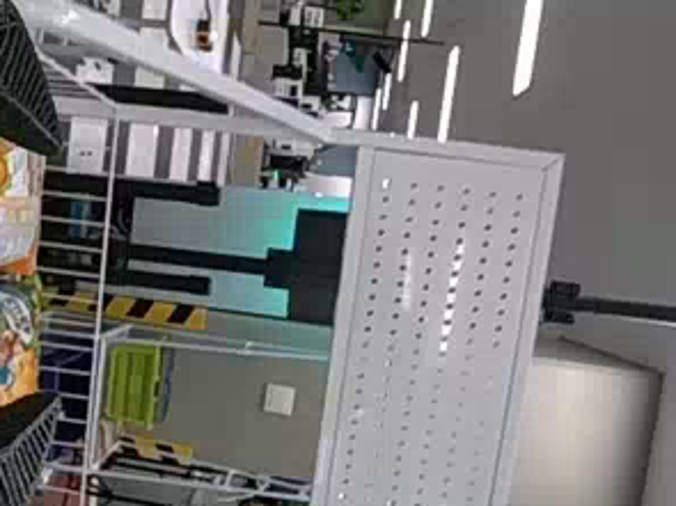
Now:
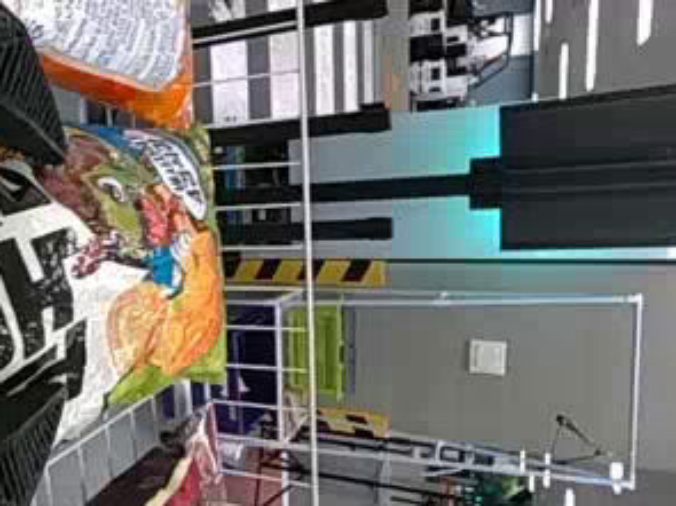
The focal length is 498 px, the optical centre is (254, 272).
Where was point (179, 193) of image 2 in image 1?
[18, 331]
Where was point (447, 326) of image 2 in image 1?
[249, 371]
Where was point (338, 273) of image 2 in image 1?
[164, 314]
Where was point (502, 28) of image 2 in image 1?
[348, 105]
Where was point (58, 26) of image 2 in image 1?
out of view
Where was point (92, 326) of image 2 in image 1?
out of view
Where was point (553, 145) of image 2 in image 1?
[328, 248]
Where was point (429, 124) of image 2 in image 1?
[257, 200]
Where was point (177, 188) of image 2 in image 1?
[17, 328]
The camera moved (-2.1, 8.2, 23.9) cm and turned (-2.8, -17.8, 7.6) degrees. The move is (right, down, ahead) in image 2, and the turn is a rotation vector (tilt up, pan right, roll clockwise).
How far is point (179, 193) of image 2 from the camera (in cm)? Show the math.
Match in image 1: (18, 331)
Lens distortion: small
With the camera's turn undone = (18, 331) rotated by (2.8, 17.8, -7.6) degrees = (195, 320)
Shift in y = 320 - 193 = 127 px
Pixels from centre = 320 - 272 = 48 px
Depth = (focal length * move down - pixels from centre * move ahead) / shift = (498 * 8.2 - 48 * 23.9) / 127 = (4083.6 - 1147.2) / 127 = 2936.4 / 127 = 23.1 cm
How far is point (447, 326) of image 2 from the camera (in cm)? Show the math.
Match in image 1: (249, 371)
Lens distortion: small
With the camera's turn undone = (249, 371) rotated by (2.8, 17.8, -7.6) degrees = (420, 339)
Shift in x = 420 - 447 = -27 px
Pixels from centre = 420 - 254 = 166 px
Depth = (focal length * move right - pixels from centre * move ahead) / shift = (498 * (-2.1) - 166 * 23.9) / (-27) = (-1045.8 - 3967.4) / (-27) = -5013.2 / (-27) = 185.7 cm
